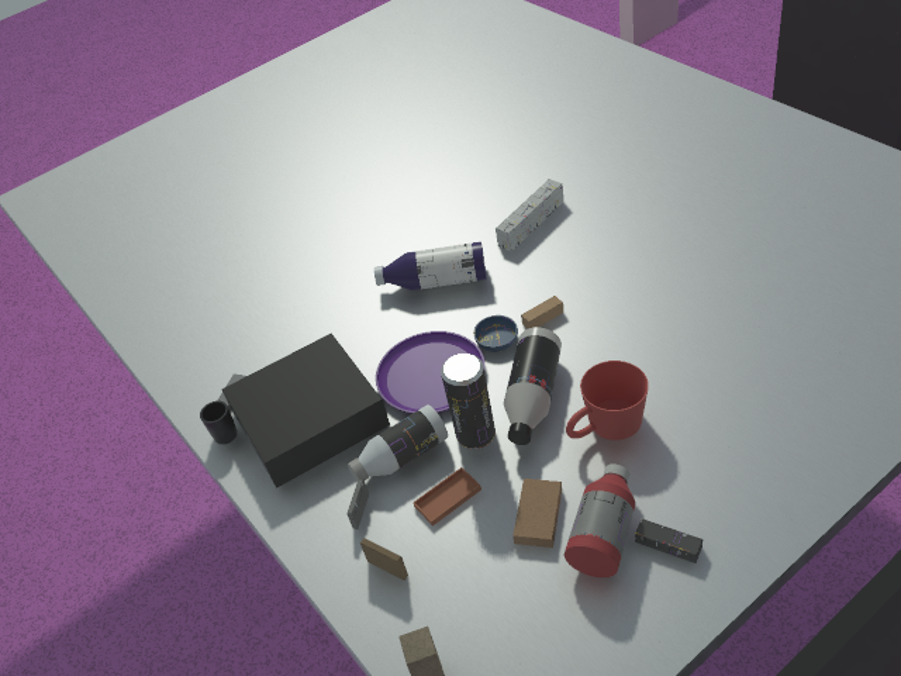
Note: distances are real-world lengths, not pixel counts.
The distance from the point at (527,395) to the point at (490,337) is 182mm.
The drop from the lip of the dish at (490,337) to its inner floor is 16mm.
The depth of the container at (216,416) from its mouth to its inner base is 49mm.
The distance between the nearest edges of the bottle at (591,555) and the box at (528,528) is 24mm.
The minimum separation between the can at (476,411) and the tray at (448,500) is 34mm.
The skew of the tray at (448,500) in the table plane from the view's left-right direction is 38 deg.
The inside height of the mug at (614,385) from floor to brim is 66mm.
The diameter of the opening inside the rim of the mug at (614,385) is 81mm.
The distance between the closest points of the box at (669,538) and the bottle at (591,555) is 8mm.
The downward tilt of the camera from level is 45 deg.
